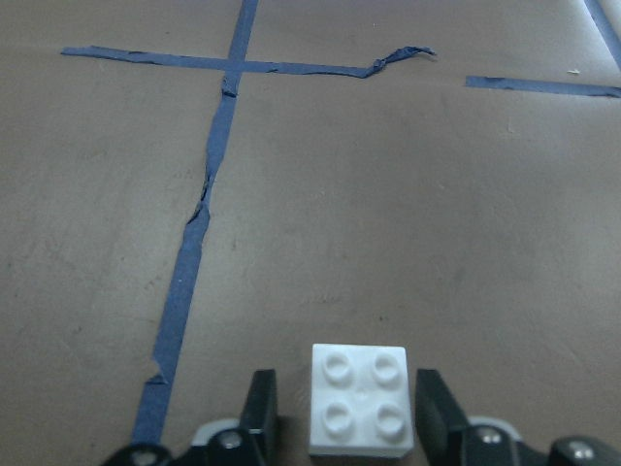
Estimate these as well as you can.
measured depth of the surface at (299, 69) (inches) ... 10
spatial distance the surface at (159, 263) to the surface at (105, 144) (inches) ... 3
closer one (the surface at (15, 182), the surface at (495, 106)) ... surface at (15, 182)
